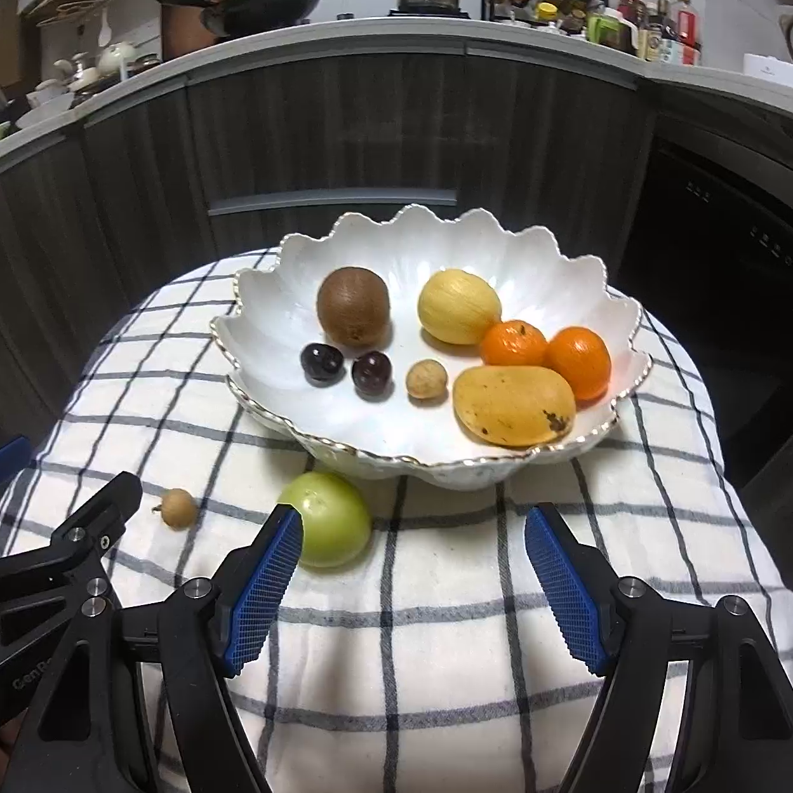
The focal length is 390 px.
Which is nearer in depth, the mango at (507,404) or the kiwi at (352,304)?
mango
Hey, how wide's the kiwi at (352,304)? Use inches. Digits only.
2.0
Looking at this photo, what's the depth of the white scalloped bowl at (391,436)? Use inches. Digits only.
9.4
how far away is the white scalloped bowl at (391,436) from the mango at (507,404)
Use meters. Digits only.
0.073
